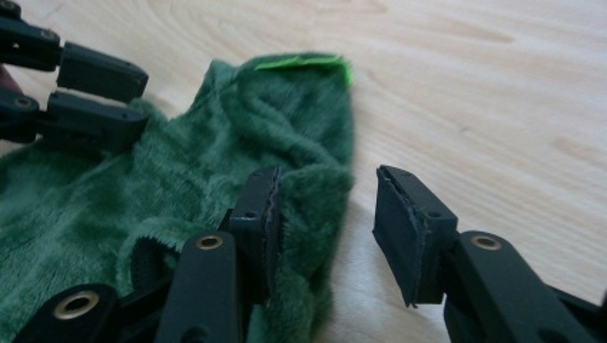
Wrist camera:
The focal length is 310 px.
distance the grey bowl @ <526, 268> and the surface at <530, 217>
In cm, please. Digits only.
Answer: can't see any grey bowl
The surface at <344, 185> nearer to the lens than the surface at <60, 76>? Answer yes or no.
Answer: yes
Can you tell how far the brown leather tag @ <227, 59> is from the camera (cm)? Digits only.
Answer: no brown leather tag visible
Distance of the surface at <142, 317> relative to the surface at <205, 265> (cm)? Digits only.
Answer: 1.7
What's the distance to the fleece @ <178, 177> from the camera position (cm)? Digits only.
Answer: 13.0
